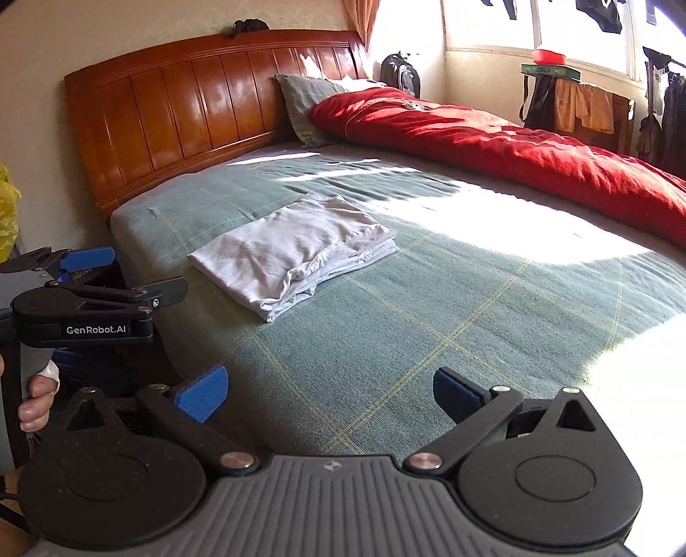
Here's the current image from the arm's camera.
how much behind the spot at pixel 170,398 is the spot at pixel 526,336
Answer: 212mm
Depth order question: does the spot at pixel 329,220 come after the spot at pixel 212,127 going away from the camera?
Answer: No
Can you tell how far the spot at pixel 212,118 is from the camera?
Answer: 1028mm
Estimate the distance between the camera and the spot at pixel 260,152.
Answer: 1146mm
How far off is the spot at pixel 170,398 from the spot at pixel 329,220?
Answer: 456mm
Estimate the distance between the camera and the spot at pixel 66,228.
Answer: 863mm
